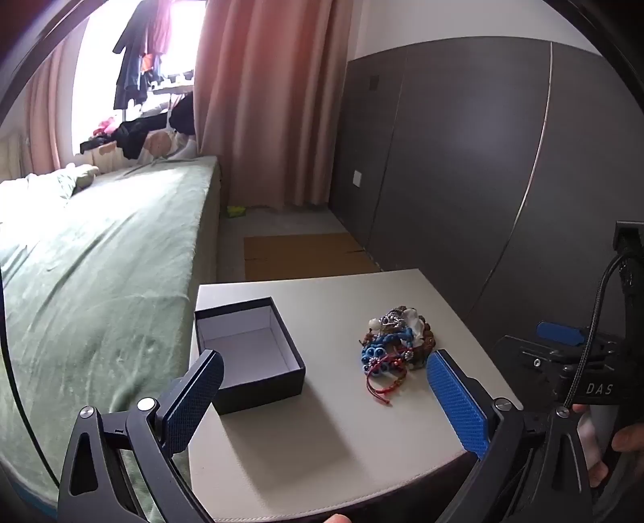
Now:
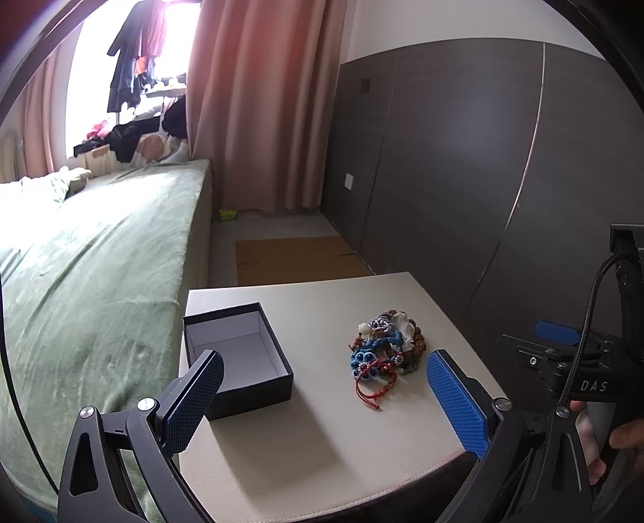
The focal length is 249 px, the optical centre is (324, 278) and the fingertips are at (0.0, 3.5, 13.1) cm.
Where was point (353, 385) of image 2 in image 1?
[363, 380]
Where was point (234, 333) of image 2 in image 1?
[245, 328]
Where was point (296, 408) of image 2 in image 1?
[307, 402]
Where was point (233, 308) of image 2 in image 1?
[245, 302]
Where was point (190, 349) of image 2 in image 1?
[201, 343]
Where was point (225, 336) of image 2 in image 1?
[236, 331]
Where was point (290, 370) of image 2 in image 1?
[303, 365]
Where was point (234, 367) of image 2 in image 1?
[244, 361]
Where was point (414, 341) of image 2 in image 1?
[424, 337]
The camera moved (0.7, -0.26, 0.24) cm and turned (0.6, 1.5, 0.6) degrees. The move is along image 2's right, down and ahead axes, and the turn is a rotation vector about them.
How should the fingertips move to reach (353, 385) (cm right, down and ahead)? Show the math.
Match in image 1: (363, 380)
Lens distortion: small
Corrected for the turn = (363, 380) rotated by (-0.6, -1.5, -0.6) degrees = (358, 382)
Shift in x = 358 − 353 = 5 px, too small to triangulate
Estimated depth ≈ 29.0 cm
Right of the camera ≈ 3.6 cm
Down from the camera ≈ 13.3 cm
Offset = (right, down, depth) − fingertips = (3.6, 13.3, 29.0) − (0.0, 3.5, 13.1) = (3.6, 9.8, 15.9) cm
Between the fingers? no
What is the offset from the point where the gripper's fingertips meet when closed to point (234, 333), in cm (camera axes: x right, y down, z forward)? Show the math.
Match in image 1: (245, 328)
Lens distortion: small
Corrected for the turn = (245, 328) rotated by (-0.6, -1.5, -0.6) degrees = (238, 332)
Shift in x = 238 − 234 = 4 px, too small to triangulate
Estimated depth ≈ 30.7 cm
Right of the camera ≈ -11.8 cm
Down from the camera ≈ 7.2 cm
Offset = (right, down, depth) − fingertips = (-11.8, 7.2, 30.7) − (0.0, 3.5, 13.1) = (-11.8, 3.7, 17.6) cm
Between the fingers? no
